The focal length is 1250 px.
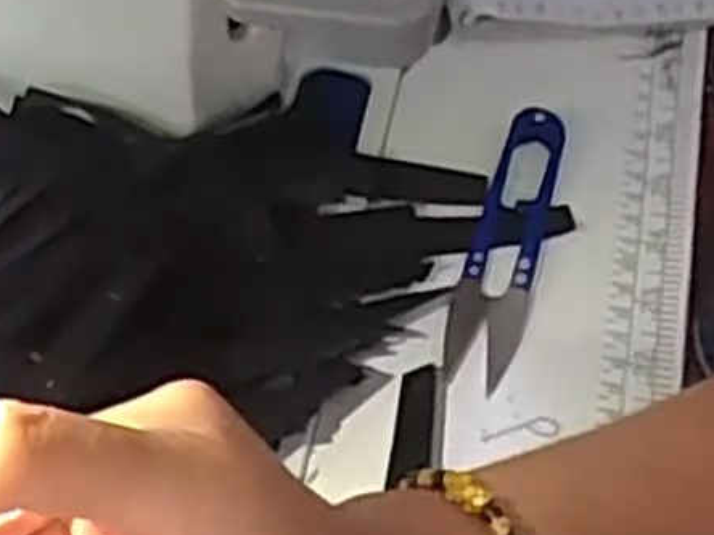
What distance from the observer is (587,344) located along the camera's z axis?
0.431 meters

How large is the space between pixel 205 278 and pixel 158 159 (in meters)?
0.059

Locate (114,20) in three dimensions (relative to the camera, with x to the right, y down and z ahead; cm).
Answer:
(-8.2, -8.4, 42.2)

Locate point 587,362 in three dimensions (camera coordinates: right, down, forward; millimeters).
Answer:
(77, 32, 427)

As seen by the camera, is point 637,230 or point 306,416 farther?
point 637,230

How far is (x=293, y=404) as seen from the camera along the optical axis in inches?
16.11

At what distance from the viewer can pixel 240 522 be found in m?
0.225

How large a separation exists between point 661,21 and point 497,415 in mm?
187

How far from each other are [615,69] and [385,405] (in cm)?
17.4

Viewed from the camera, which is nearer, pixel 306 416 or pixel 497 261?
pixel 306 416

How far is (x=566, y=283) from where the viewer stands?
1.456 ft

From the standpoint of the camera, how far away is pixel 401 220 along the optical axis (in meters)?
0.456

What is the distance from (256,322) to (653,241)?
147 millimetres

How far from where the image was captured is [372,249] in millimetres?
443

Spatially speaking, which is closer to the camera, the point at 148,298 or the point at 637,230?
the point at 148,298

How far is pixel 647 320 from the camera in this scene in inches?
17.14

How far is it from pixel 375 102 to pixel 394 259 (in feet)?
0.252

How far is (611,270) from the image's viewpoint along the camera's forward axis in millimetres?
447

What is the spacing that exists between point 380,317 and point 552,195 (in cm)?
8.4

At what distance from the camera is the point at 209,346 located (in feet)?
1.333

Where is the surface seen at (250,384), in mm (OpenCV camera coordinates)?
(-35, 39, 408)
